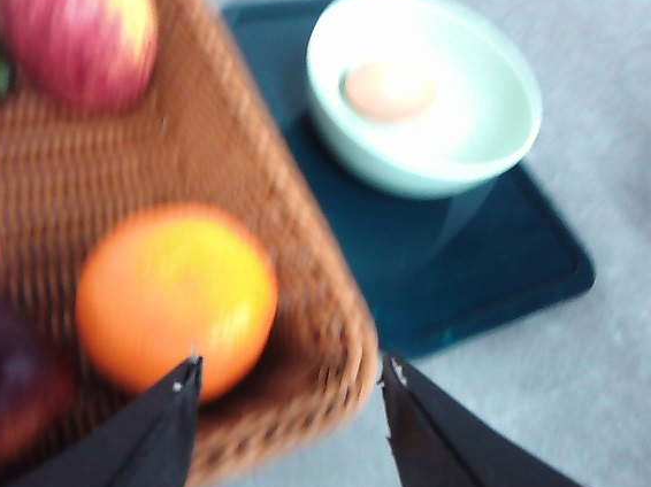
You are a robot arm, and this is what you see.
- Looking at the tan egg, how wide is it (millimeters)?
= 41
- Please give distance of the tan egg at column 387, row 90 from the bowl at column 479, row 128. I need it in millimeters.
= 63
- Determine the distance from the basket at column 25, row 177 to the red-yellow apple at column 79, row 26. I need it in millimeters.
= 79
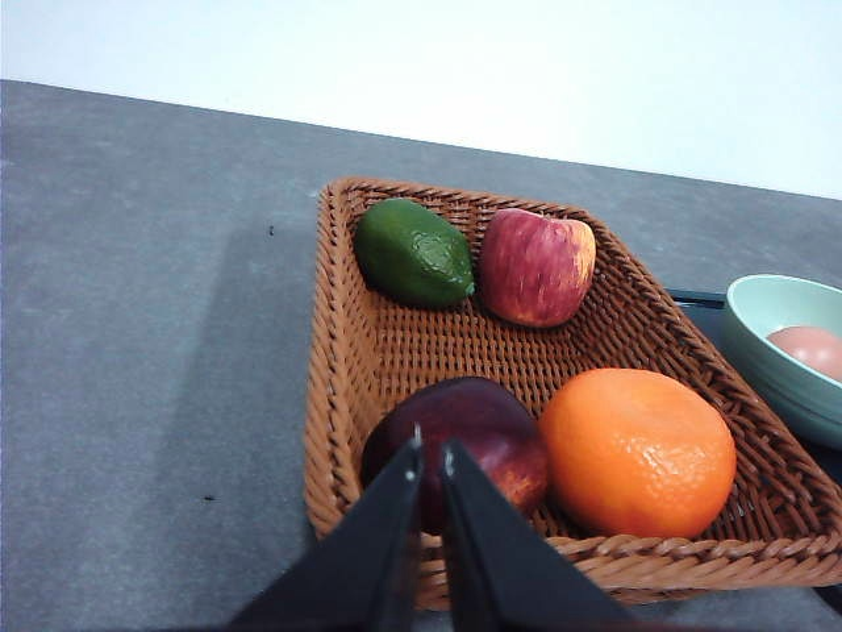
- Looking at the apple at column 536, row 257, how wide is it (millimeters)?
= 68
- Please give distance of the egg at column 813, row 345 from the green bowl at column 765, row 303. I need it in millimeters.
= 40
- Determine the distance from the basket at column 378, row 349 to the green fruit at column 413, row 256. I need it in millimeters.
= 59
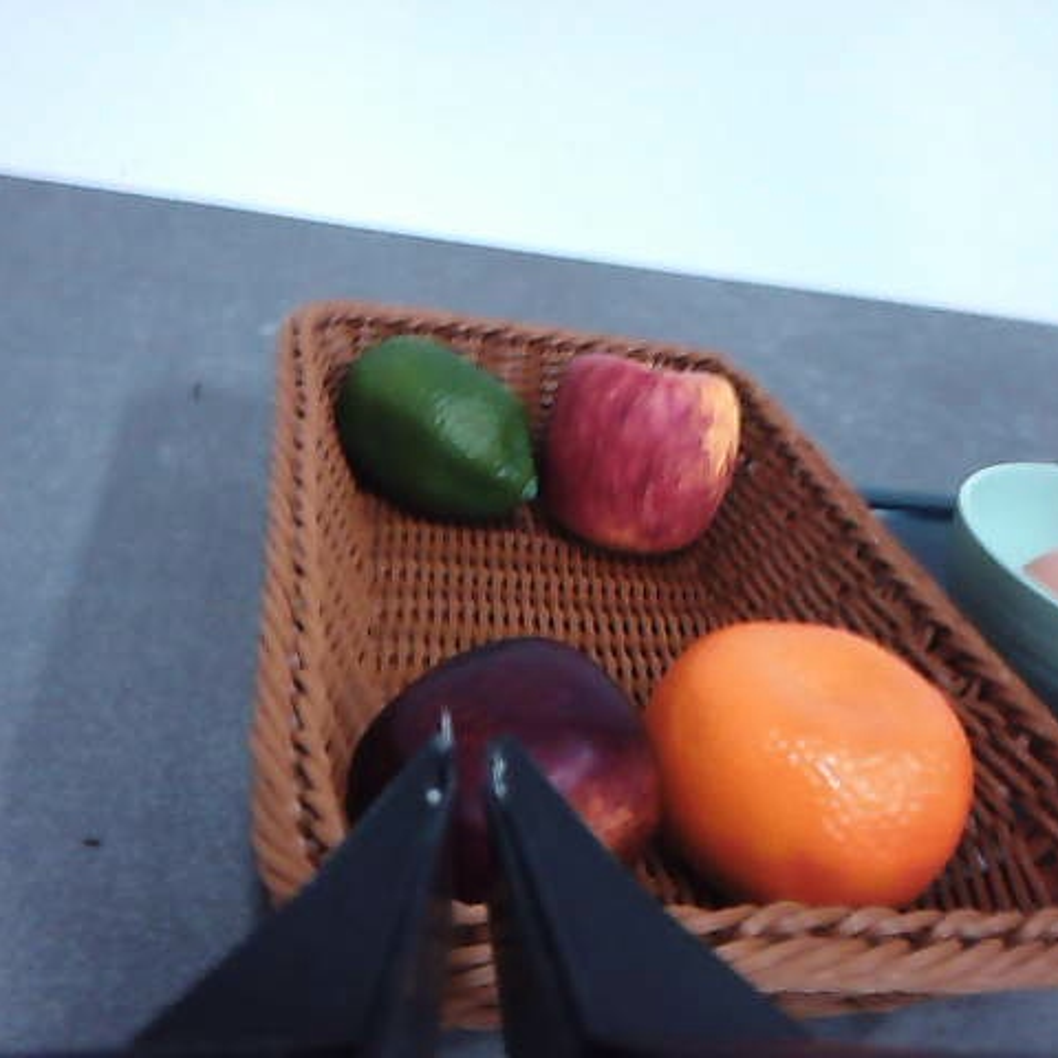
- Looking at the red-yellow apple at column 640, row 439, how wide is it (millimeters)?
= 68
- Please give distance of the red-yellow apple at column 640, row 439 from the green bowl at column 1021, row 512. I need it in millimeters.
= 174
